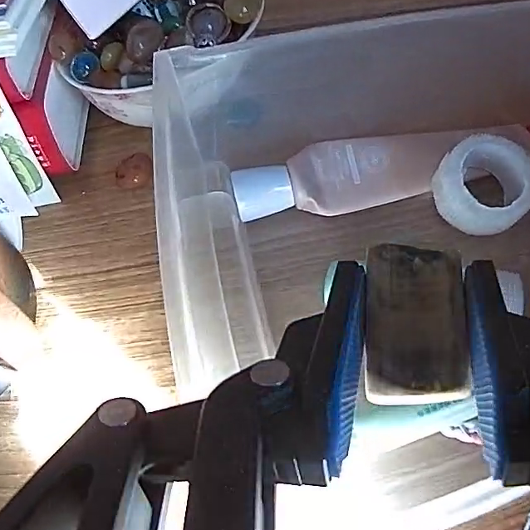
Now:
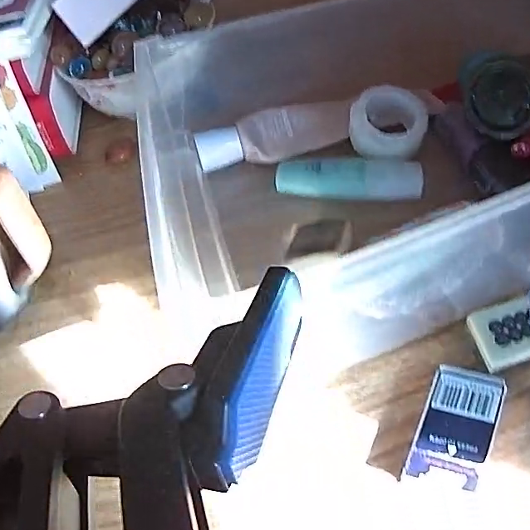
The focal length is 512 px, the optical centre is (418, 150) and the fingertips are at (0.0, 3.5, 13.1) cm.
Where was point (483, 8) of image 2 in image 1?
out of view
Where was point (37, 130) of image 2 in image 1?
[28, 144]
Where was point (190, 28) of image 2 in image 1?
[231, 27]
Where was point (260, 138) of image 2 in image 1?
[317, 182]
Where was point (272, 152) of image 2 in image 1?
[331, 202]
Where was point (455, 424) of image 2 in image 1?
out of view
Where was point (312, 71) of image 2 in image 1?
[388, 94]
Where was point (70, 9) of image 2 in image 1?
out of view
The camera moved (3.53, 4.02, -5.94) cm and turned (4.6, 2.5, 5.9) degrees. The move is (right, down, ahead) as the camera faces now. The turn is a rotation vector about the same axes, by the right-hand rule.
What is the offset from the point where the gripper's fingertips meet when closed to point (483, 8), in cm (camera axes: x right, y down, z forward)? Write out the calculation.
In image 1: out of view, so can't triangulate
Estimated depth ≈ 30.5 cm
Right of the camera ≈ 4.0 cm
Down from the camera ≈ -8.7 cm
From the fingertips = (right, down, depth) - fingertips = (4.0, -8.7, 30.5) - (0.0, 3.5, 13.1) = (4.0, -12.2, 17.4) cm
If I closed now, would that point be between the fingertips? no
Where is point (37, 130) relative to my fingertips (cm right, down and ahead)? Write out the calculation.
In image 1: (28, 144)
Lens distortion: too large to triangulate
Estimated depth ≈ 22.7 cm
Right of the camera ≈ -21.2 cm
Down from the camera ≈ -1.1 cm
From the fingertips = (right, down, depth) - fingertips = (-21.2, -1.1, 22.7) - (0.0, 3.5, 13.1) = (-21.2, -4.6, 9.6) cm
If I closed now, would that point be between the fingertips? no
